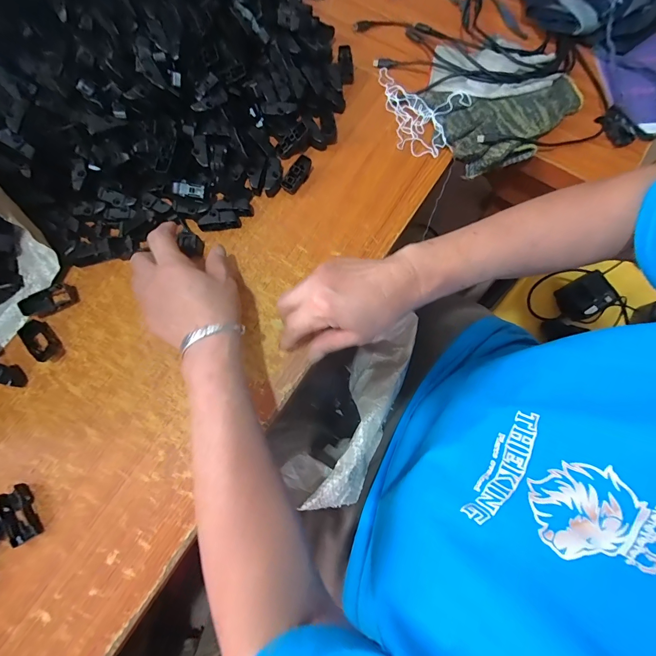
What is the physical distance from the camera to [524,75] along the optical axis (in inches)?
17.18

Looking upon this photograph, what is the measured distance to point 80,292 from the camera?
404 mm

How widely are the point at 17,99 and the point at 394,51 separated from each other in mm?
472

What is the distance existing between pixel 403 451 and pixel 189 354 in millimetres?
258

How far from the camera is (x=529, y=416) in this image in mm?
249

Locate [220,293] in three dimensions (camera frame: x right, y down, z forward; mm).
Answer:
(-98, -32, 313)

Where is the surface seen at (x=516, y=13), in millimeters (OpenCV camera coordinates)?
(266, -443, 486)

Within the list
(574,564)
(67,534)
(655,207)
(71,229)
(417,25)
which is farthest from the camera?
(417,25)

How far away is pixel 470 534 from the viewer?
0.744 feet

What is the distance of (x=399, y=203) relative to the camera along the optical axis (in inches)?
16.58

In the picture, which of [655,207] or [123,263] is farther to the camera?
[123,263]

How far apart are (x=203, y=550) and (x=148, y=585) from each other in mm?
144

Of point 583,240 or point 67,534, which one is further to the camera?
point 67,534

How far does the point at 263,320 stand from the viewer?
39.1 centimetres

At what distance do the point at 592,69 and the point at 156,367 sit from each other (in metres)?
0.676

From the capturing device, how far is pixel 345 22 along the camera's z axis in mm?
496

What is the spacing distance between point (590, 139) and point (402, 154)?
0.243 m

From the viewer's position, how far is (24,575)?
0.335 meters

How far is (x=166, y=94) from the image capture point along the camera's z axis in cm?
39.5

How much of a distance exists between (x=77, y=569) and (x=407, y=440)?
0.358 metres

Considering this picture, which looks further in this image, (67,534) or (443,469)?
(67,534)

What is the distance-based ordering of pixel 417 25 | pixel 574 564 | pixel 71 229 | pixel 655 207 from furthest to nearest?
pixel 417 25 → pixel 71 229 → pixel 655 207 → pixel 574 564

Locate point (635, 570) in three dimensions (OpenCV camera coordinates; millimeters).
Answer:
(148, 116, 166)
